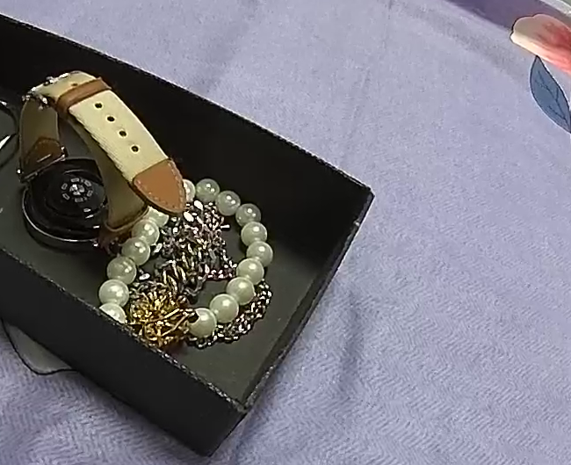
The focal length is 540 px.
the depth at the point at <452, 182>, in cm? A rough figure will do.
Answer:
27 cm, roughly.
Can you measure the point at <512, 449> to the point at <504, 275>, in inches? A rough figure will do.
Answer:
Somewhere around 3 in.
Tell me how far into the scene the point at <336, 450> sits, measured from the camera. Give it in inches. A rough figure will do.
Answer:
Approximately 6 in.
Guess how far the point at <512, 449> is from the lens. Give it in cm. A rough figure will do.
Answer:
18 cm from the camera.
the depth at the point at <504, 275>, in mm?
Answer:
The camera is 238 mm from the point at <504, 275>.
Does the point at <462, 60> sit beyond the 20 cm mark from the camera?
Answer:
Yes.
